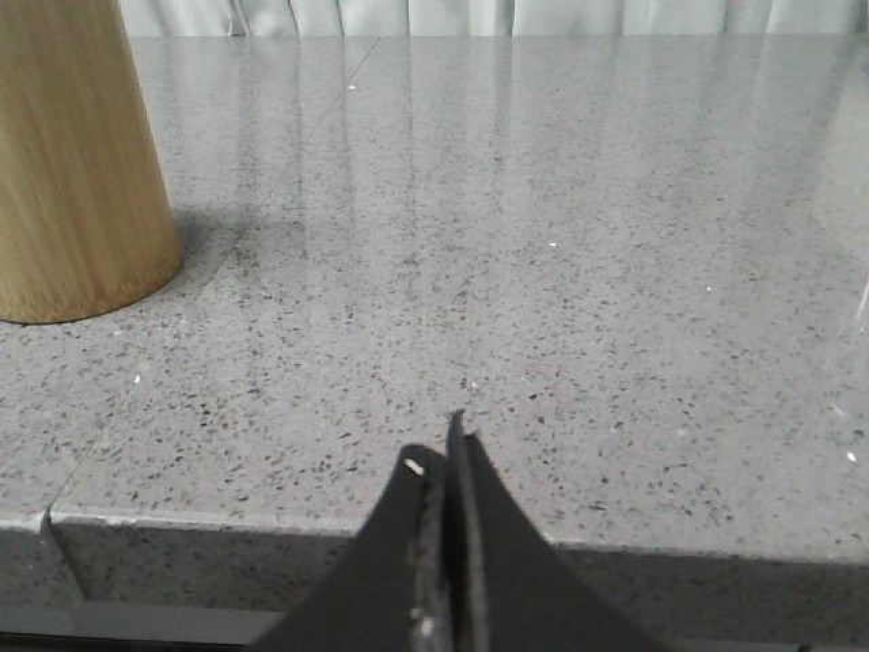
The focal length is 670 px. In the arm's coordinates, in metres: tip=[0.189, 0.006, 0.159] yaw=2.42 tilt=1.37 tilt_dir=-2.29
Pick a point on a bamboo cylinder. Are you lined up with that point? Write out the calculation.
Bamboo cylinder: pixel (75, 165)
Spot straight below the gripper: below the image
Gap right in the image ≈ -0.127 m
Gap up in the image ≈ 0.146 m
Image right, in the arm's axes = (cos(yaw), sin(yaw)) = (cos(2.42), sin(2.42)) = (-0.751, 0.661)
Image up, in the arm's axes = (-sin(yaw), cos(yaw)) = (-0.661, -0.751)
Move = gap right * image right + gap up * image up = -0.127 * (-0.751, 0.661) + 0.146 * (-0.661, -0.751) = (-0.001, -0.194) m
Target = tip + move = (0.189, 0.006) + (-0.001, -0.194) = (0.188, -0.188) m
Distance to move = sqrt((-0.001)^2 + (-0.194)^2) = 0.194 m
Lined up (within 0.02 m)? 0.194 >= 0.02, so no
